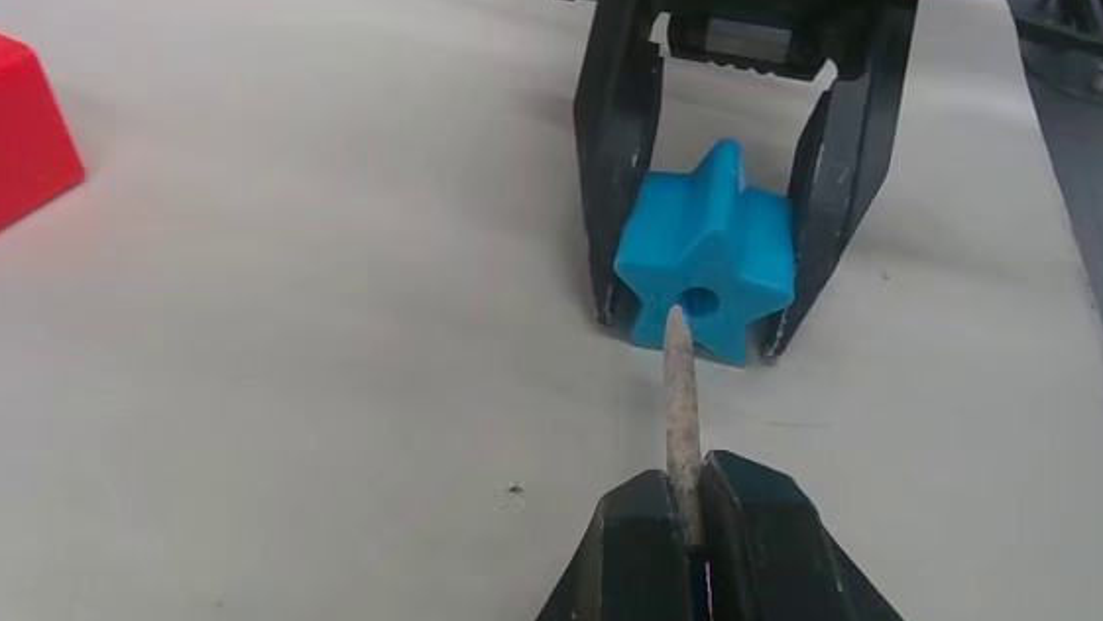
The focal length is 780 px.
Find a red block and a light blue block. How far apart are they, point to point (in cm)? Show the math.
Red block: pixel (36, 164), depth: about 15.8 cm
Light blue block: pixel (708, 240), depth: about 14.6 cm
Gap in the image plane: about 13.9 cm
Depth gap = 15.8 - 14.6 = 1.2 cm
Straight-line distance = sqrt(gap in the image plane^2 + depth gap^2) = sqrt(13.9^2 + 1.2^2) = 14.0 cm
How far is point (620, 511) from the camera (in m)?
0.079
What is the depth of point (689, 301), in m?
0.156
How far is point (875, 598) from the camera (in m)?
0.070
